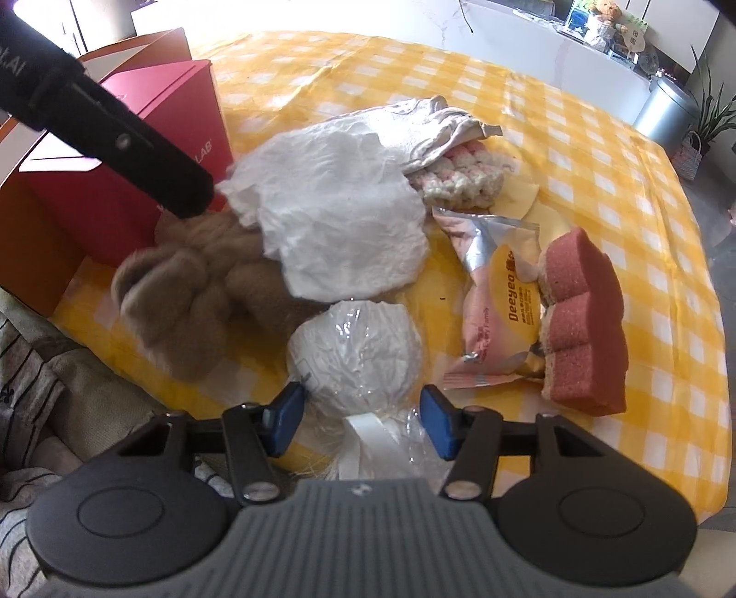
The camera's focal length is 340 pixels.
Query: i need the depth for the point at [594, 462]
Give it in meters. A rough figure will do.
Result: Approx. 0.06 meters.
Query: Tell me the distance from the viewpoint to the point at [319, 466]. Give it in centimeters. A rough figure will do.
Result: Approx. 17 centimeters.
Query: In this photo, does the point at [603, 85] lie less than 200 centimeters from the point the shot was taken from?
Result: Yes.
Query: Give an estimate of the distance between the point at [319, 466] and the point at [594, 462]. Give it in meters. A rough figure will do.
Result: Approx. 0.15 meters.
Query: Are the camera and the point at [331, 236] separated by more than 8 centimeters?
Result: Yes.
